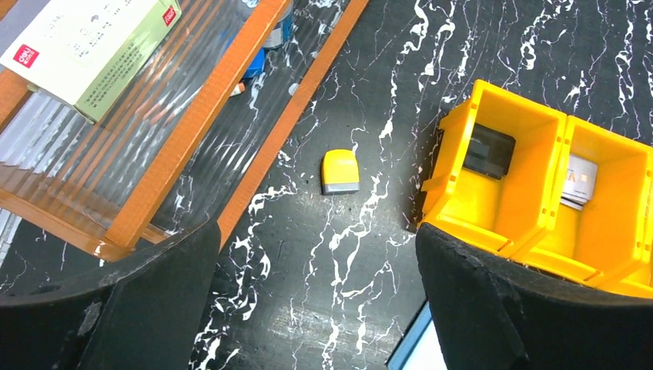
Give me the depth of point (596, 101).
The depth is 0.489 m.
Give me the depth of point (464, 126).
The depth is 0.371 m.
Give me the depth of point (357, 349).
The depth is 0.397 m.
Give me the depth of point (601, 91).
The depth is 0.493 m.
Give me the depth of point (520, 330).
The depth is 0.072 m.
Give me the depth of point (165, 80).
The depth is 0.266 m.
